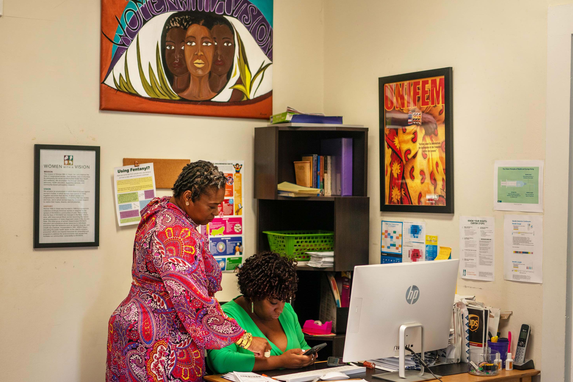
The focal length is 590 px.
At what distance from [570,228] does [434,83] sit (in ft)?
3.07

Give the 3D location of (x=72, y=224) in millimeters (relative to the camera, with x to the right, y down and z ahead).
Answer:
(-1032, 163, 2817)

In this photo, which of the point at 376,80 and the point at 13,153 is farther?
the point at 376,80

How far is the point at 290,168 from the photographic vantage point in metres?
3.38

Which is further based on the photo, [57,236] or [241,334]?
[57,236]

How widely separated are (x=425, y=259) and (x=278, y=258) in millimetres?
780

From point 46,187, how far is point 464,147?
6.47 ft

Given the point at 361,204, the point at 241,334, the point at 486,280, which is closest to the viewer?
the point at 241,334

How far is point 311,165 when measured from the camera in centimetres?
318

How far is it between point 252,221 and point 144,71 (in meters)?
1.00

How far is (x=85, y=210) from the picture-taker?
2843mm

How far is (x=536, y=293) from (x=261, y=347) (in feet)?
3.81

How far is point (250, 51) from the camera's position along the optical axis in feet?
10.8

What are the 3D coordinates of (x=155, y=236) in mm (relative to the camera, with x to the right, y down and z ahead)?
(-492, 172, 2189)

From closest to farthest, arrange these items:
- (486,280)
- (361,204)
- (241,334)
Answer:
(241,334) < (486,280) < (361,204)

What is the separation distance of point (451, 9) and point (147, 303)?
76.2 inches

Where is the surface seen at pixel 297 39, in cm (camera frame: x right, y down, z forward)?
(6, -90, 347)

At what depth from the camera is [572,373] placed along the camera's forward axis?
7.79 ft

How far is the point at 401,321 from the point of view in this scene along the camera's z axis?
2.33 meters

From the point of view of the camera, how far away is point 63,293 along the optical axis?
280 centimetres

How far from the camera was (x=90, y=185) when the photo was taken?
112 inches

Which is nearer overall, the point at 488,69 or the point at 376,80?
the point at 488,69

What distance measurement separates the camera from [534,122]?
2461 millimetres
